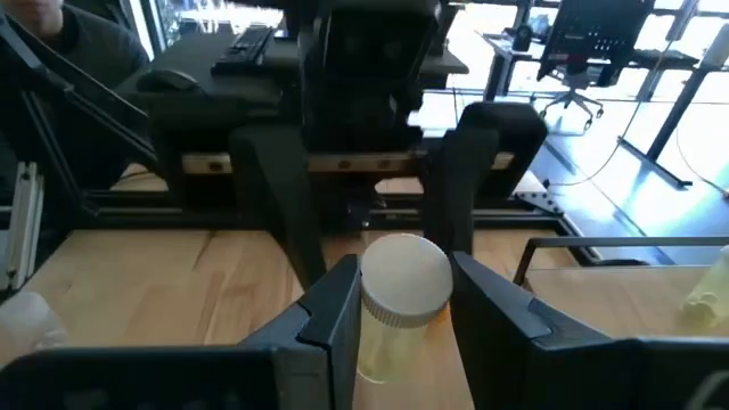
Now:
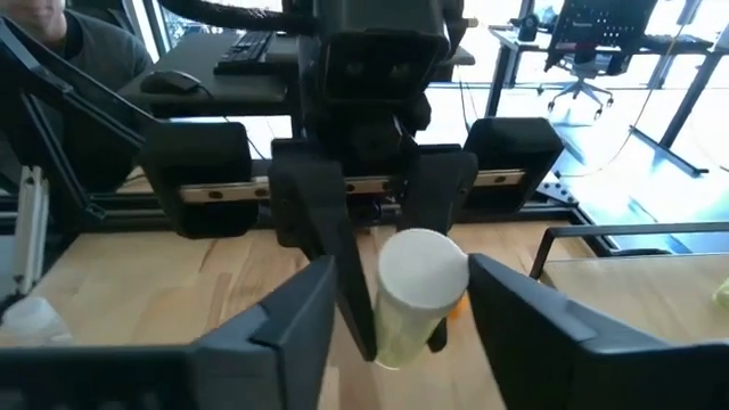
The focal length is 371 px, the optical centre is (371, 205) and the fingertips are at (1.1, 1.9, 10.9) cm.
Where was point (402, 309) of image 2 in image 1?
[386, 316]
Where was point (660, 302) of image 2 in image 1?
[632, 311]
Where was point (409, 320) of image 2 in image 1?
[393, 329]
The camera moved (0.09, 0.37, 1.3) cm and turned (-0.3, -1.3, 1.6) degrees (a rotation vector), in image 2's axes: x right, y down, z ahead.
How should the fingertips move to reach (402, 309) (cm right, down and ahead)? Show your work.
In image 1: (386, 316)
Lens distortion: small
With the camera's turn undone = (386, 316) rotated by (0.3, 1.3, -1.6) degrees = (397, 313)
Parallax in x = 397 - 402 = -5 px, too small to triangulate
Estimated depth ≈ 10.2 cm
Right of the camera = (x - centre x) · depth / focal length = (402 - 371) · 10.2 / 371 = 0.9 cm
Down from the camera = (y - centre y) · depth / focal length = (309 - 205) · 10.2 / 371 = 2.9 cm
From the fingertips = (right, down, depth) - fingertips = (0.9, 2.9, 10.2) - (1.1, 1.9, 10.9) = (-0.2, 1.0, -0.7) cm
Is that point where the fingertips would close? yes
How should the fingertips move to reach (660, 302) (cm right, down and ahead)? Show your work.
In image 1: (632, 311)
Lens distortion: small
With the camera's turn undone = (632, 311) rotated by (0.3, 1.3, -1.6) degrees = (647, 303)
Parallax in x = 647 - 660 = -13 px
Pixels from centre = 647 - 371 = 276 px
Depth = (focal length · move right - pixels from centre · move ahead) / parallax = (371 · 0.09 - 276 · 1.3) / (-13) = (33.39 - 358.8) / (-13) = -325.41 / (-13) = 25.0 cm
Right of the camera ≈ 19.7 cm
Down from the camera ≈ 6.6 cm
From the fingertips = (right, down, depth) - fingertips = (19.7, 6.6, 25.0) - (1.1, 1.9, 10.9) = (18.6, 4.7, 14.1) cm
Is that point where the fingertips would close? no
